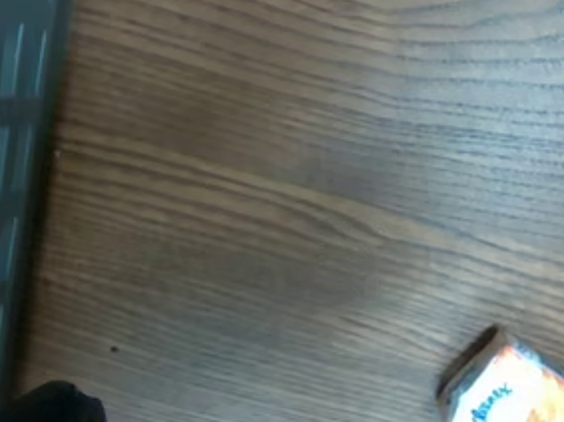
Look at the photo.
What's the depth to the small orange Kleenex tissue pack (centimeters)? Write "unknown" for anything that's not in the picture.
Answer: Close to 28.0 centimetres.
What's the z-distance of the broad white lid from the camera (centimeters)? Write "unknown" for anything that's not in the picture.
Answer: unknown
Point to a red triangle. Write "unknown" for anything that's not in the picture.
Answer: unknown
